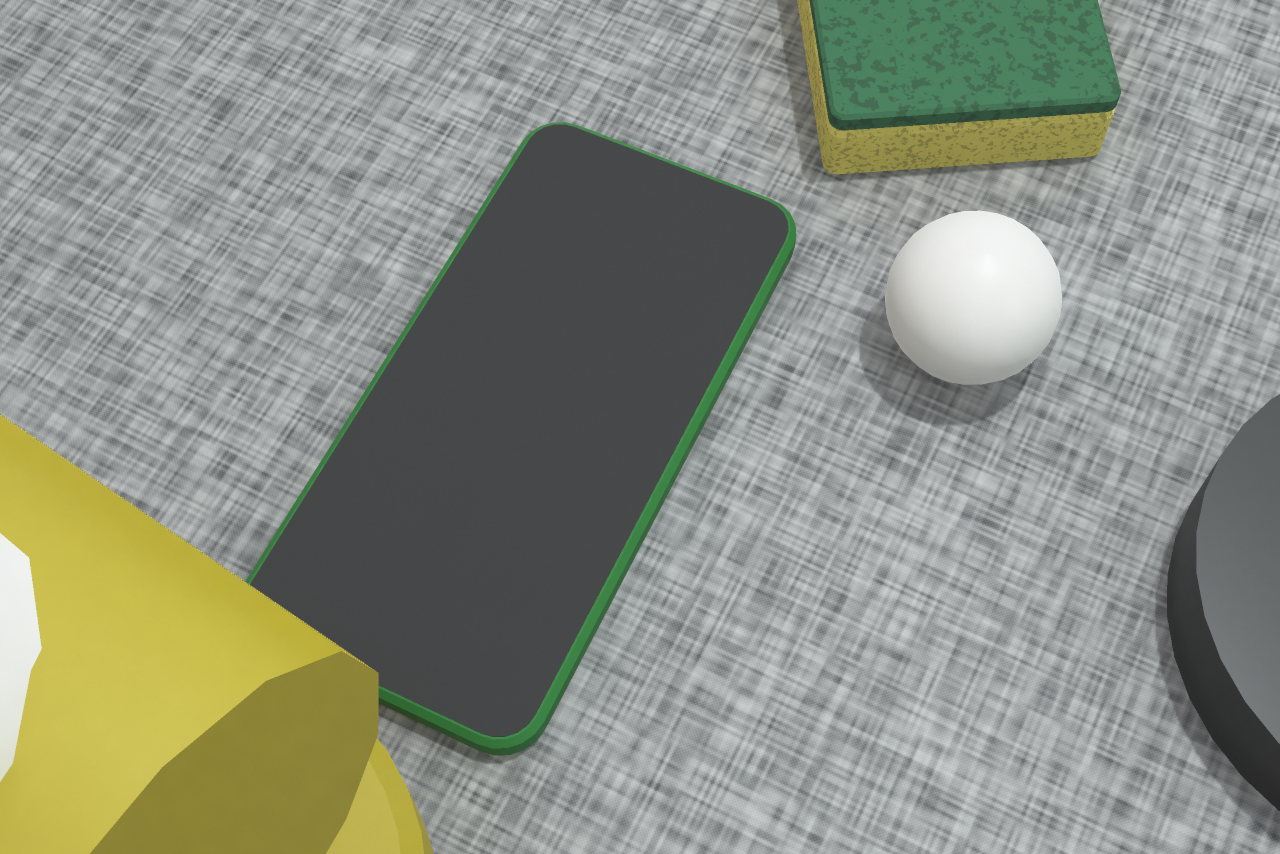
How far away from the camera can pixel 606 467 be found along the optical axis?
39.1 centimetres

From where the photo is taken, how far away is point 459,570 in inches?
14.94

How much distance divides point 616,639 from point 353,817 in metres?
0.077

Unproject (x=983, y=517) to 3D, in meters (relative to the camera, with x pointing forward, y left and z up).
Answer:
(0.393, -0.078, -0.021)

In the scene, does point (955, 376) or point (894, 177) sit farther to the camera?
point (894, 177)

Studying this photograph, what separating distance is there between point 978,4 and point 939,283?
9.1cm

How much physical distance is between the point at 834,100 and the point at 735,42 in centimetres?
5.1

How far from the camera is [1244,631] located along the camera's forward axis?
0.354 meters

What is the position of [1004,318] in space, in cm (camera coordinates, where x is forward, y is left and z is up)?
(37.8, -8.0, 2.4)

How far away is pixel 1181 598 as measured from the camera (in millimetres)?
371

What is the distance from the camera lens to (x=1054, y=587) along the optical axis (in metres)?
0.385

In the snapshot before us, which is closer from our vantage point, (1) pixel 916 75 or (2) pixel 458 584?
(2) pixel 458 584

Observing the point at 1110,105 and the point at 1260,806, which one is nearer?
the point at 1260,806

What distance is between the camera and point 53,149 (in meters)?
0.444

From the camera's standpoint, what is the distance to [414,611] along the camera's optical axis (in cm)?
37.5

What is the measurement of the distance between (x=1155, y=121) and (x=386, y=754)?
0.255m

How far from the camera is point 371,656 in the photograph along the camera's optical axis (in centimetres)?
37.0
